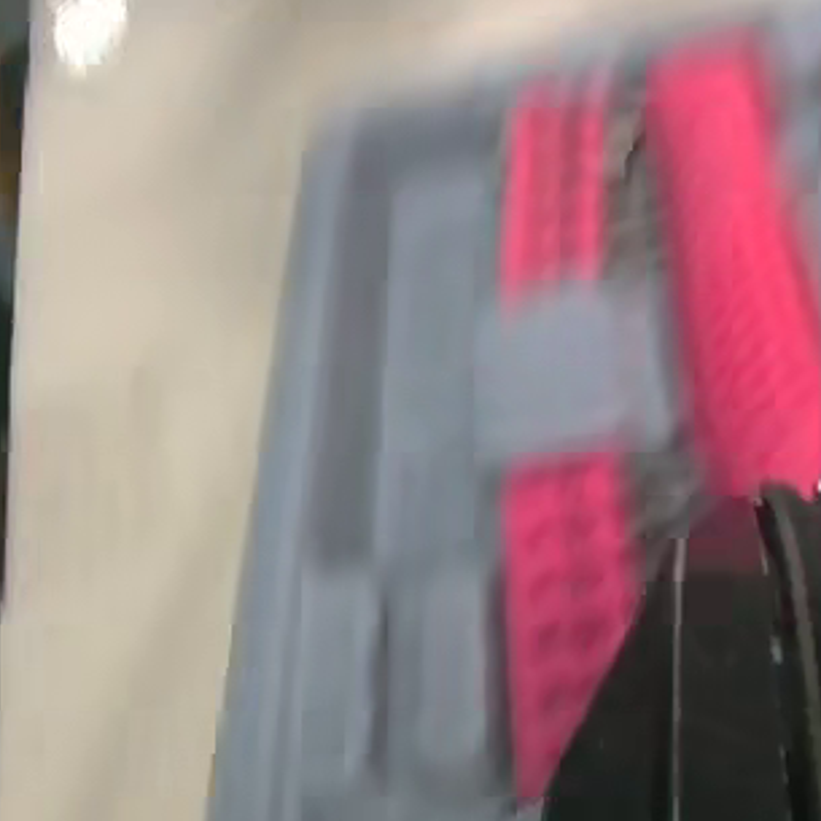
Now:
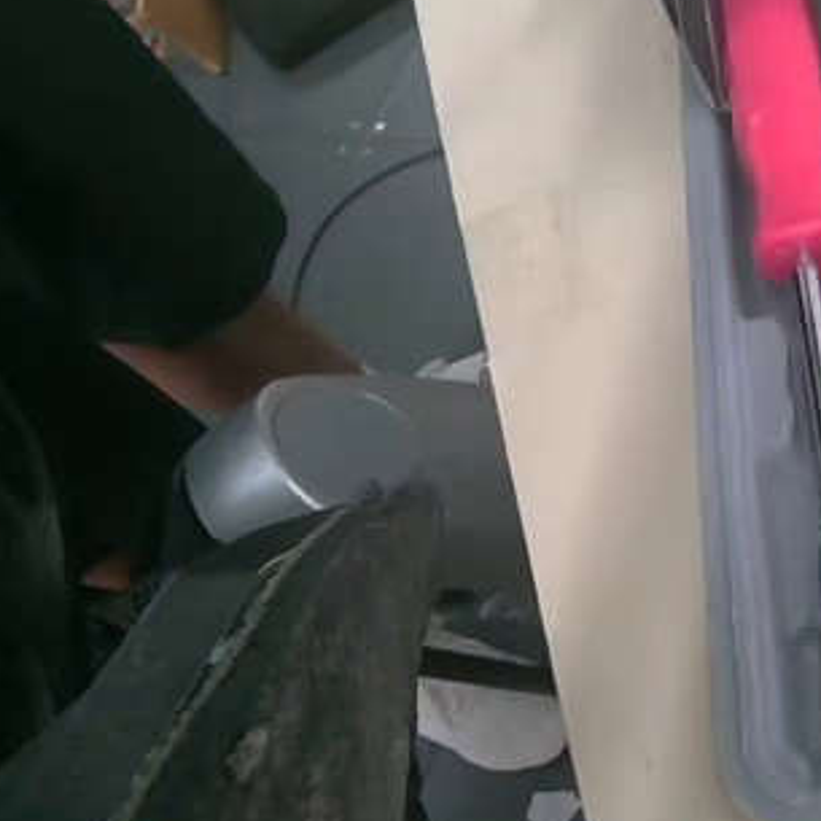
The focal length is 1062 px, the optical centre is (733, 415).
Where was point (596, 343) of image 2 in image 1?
[136, 596]
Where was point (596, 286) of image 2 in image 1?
[154, 510]
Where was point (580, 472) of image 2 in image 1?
[67, 810]
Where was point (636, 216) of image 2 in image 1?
[228, 409]
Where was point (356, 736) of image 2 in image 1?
on the gripper
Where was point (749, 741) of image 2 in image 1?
out of view
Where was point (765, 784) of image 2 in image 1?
out of view
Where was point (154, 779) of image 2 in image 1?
on the gripper
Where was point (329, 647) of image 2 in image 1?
on the gripper
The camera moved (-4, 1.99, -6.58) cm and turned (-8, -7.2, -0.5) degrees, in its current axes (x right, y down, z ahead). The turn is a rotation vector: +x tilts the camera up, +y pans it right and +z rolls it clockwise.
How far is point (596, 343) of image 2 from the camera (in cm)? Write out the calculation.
Same point in image 1: (136, 596)
Lens distortion: small
Corrected for the turn = (136, 596) rotated by (8, 7.2, 0.5) degrees = (306, 435)
Disparity in x = 306 - 596 = -290 px
Pixels from centre = 306 - 733 = -427 px
Depth = (focal length · move right - pixels from centre · move ahead) / disparity = (1062 · (-4) - (-427) · (-6.58)) / (-290) = (-4248 - 2809.66) / (-290) = -7057.66 / (-290) = 24.3 cm
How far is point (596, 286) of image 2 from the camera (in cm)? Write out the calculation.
Same point in image 1: (154, 510)
Lens distortion: small
Corrected for the turn = (154, 510) rotated by (8, 7.2, 0.5) degrees = (318, 356)
Disparity in x = 318 - 596 = -278 px
Pixels from centre = 318 - 733 = -415 px
Depth = (focal length · move right - pixels from centre · move ahead) / disparity = (1062 · (-4) - (-415) · (-6.58)) / (-278) = (-4248 - 2730.7) / (-278) = -6978.7 / (-278) = 25.1 cm
